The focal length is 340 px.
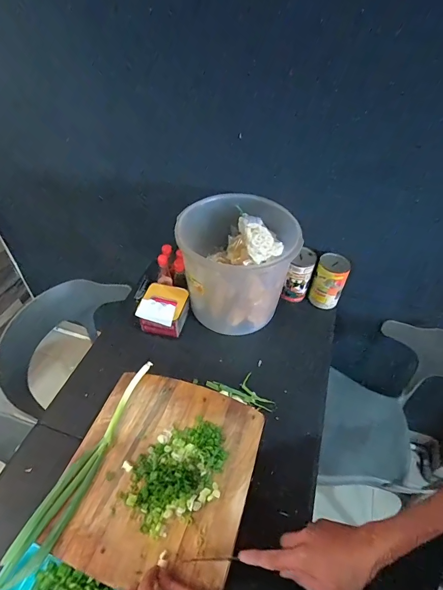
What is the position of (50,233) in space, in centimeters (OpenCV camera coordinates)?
(-69.6, -25.0, 139.6)

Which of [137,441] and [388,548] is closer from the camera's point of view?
[388,548]

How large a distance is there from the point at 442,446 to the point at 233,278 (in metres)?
1.245

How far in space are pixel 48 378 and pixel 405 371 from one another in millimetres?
1482

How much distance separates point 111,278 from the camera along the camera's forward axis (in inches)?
59.62

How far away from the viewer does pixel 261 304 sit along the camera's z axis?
0.842m

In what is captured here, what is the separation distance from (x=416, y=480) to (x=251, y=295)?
3.946 feet

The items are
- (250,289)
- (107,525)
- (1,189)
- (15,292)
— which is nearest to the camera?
(107,525)

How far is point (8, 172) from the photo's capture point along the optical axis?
4.011 feet

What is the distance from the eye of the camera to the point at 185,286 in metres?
0.903

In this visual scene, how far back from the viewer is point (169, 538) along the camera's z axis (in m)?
0.482

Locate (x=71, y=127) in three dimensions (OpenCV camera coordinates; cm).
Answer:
(-45.3, -50.3, 103.1)

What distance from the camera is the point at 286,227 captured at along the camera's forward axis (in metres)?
0.898

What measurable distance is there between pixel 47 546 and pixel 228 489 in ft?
0.852

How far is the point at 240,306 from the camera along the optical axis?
872mm

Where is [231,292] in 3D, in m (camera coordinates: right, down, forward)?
(0.026, -0.007, 0.841)

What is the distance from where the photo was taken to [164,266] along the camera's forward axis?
2.986ft

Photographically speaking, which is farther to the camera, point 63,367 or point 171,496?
point 63,367

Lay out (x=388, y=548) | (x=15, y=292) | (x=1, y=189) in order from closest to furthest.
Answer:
(x=388, y=548), (x=1, y=189), (x=15, y=292)

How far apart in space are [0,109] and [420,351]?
146.3cm

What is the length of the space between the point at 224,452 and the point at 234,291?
1.259 feet

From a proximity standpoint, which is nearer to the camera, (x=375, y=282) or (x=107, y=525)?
(x=107, y=525)

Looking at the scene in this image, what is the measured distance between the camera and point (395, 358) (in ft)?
3.589
